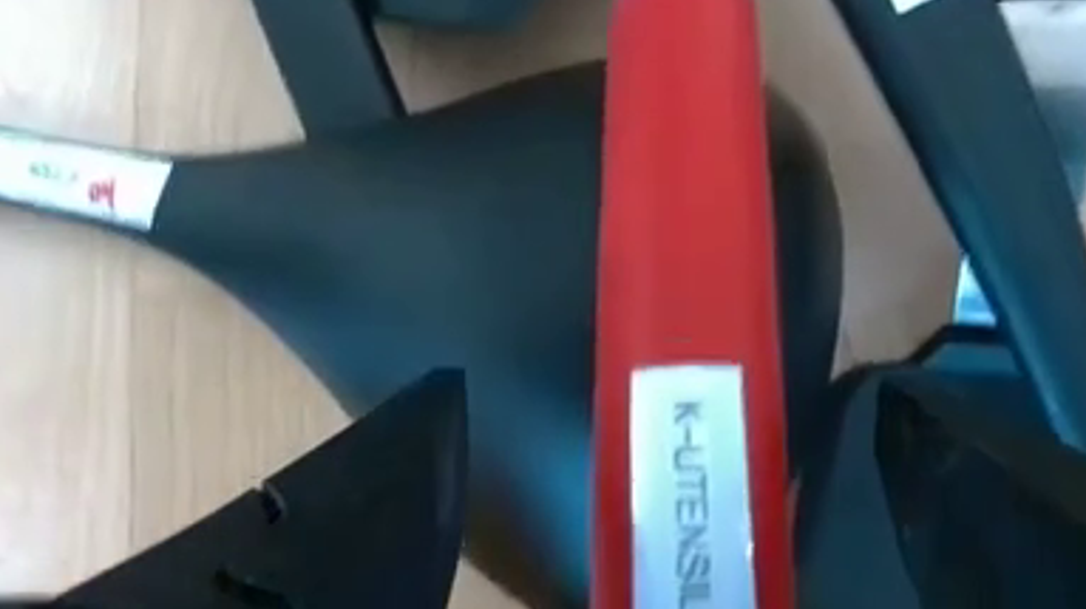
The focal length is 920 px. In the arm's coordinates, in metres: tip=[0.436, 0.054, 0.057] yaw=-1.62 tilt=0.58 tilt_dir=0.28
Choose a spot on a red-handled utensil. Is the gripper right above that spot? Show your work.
Red-handled utensil: pixel (673, 264)
Going straight down, the gripper lands at: (686, 413)
Gap right in the image ≈ 0.000 m
Gap up in the image ≈ 0.017 m
Image right, in the arm's axes = (cos(yaw), sin(yaw)) = (cos(-1.62), sin(-1.62)) = (-0.049, -0.999)
Image up, in the arm's axes = (-sin(yaw), cos(yaw)) = (0.999, -0.049)
Move = gap right × image right + gap up × image up = 0.000 × (-0.049, -0.999) + 0.017 × (0.999, -0.049) = (0.017, -0.001) m
Goal = tip + move = (0.436, 0.054) + (0.017, -0.001) = (0.453, 0.053) m
Length of the move = √(0.017² + (-0.001)²) = 0.017 m
Lined up (within 0.02 m)? 0.017 < 0.02, so yes
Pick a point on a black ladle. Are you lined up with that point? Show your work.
Black ladle: pixel (463, 211)
Going straight down, the gripper lands at: (686, 413)
Gap right in the image ≈ -0.035 m
Gap up in the image ≈ 0.031 m
Image right, in the arm's axes = (cos(yaw), sin(yaw)) = (cos(-1.62), sin(-1.62)) = (-0.049, -0.999)
Image up, in the arm's axes = (-sin(yaw), cos(yaw)) = (0.999, -0.049)
Move = gap right × image right + gap up × image up = -0.035 × (-0.049, -0.999) + 0.031 × (0.999, -0.049) = (0.033, 0.033) m
Goal = tip + move = (0.436, 0.054) + (0.033, 0.033) = (0.469, 0.087) m
Length of the move = √(0.033² + 0.033²) = 0.047 m
Lined up (within 0.02 m)? 0.047 ≥ 0.02, so no
